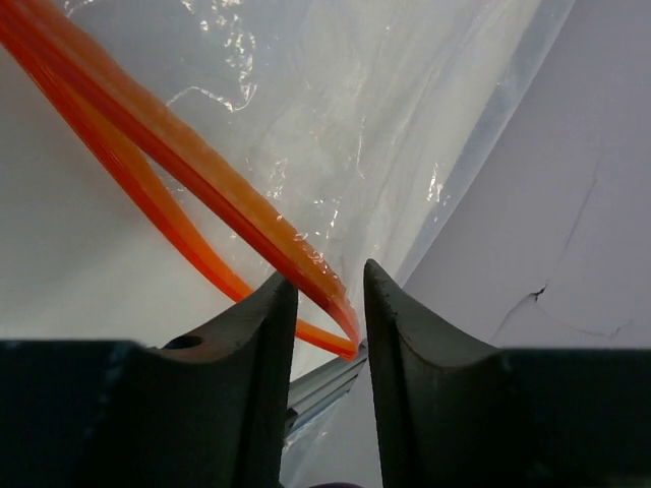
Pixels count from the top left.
How far from the camera would you say the point at [514, 83] is?
50.1 centimeters

Pick the farther one: the point at [49, 112] or the point at [231, 93].
The point at [231, 93]

Estimate the distance between the camera and the point at [590, 101].
48.1 centimeters

How long would a straight line from the point at [49, 112] to the point at [111, 279] be?
6.9 centimeters

What's the camera's distance to the point at [111, 279]?
16.0 centimeters

Tell me how far into the scene the point at [416, 283] sits, measured from the camera.
56.3 centimeters

